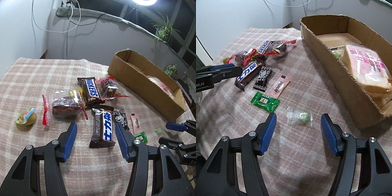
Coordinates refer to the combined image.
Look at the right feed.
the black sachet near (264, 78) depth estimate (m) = 0.17
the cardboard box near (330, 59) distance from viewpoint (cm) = 12
